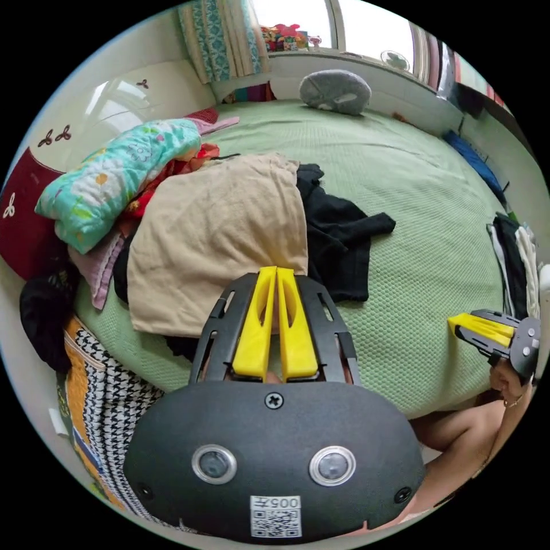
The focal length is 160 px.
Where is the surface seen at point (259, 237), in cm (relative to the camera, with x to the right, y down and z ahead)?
(-2.2, -4.8, 18.3)

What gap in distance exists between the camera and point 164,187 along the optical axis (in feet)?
0.80

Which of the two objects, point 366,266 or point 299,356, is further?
point 366,266

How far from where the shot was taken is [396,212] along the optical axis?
0.807ft

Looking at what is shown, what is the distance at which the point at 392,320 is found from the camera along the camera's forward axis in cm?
18.8

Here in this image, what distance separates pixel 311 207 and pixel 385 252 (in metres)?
0.14

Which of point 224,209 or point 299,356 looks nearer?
point 299,356

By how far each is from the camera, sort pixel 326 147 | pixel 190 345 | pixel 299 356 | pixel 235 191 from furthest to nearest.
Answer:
pixel 326 147, pixel 235 191, pixel 190 345, pixel 299 356

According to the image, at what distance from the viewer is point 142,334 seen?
8.35 inches

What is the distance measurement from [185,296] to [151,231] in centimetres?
13.0

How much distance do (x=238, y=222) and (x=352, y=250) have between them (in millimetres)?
162

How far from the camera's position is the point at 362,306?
0.653ft

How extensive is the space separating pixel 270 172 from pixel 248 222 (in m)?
0.10

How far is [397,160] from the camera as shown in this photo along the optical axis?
0.33 m

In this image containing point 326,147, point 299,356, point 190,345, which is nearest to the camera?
point 299,356

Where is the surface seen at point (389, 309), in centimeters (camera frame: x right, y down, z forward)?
(15.9, 4.3, 19.3)

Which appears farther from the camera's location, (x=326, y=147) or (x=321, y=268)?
(x=326, y=147)

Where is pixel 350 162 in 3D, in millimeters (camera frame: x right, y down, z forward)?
(181, -286, 314)

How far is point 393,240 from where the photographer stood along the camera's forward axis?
0.22m

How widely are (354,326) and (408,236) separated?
0.19m

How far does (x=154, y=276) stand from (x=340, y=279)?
26.3 centimetres

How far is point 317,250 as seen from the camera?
0.685 feet

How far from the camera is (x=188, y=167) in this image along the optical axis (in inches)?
13.76
